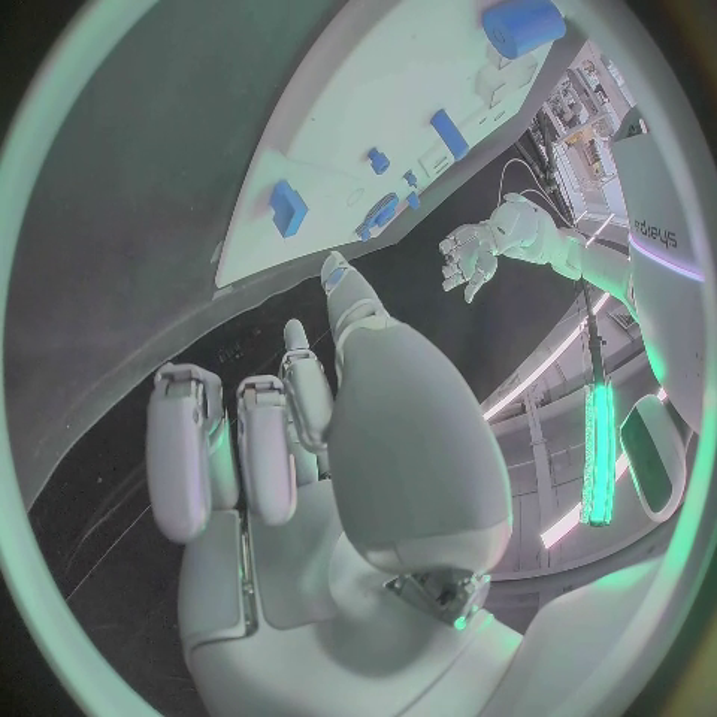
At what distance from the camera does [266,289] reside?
0.863 ft

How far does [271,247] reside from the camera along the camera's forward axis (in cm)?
17.7

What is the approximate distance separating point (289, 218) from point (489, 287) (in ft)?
4.302

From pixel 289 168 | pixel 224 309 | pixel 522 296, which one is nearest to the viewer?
pixel 289 168

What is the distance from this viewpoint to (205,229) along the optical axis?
9.3 centimetres

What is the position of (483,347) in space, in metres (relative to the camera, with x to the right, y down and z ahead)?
(0.870, -0.058, 1.163)

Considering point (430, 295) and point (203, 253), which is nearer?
point (203, 253)

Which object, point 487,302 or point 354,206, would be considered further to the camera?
point 487,302

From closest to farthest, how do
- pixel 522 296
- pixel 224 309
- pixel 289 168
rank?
1. pixel 289 168
2. pixel 224 309
3. pixel 522 296

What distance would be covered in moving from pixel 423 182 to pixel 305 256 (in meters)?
0.254

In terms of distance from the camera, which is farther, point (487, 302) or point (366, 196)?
point (487, 302)

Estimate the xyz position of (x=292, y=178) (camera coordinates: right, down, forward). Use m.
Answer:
(-0.040, -0.098, 0.113)

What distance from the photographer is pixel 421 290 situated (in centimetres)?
115.3

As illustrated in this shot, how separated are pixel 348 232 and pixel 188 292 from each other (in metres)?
0.251

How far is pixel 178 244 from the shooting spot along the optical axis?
0.274ft

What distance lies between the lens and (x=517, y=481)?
201.0cm

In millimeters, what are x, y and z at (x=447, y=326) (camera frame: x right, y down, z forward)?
(606, -161, 1182)

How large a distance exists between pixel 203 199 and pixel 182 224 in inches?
0.64

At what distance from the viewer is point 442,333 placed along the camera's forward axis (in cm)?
120.4

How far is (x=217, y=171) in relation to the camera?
69mm

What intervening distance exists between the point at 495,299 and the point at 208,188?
1405 mm

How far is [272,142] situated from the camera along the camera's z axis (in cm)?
7.5

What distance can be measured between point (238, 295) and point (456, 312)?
1231mm
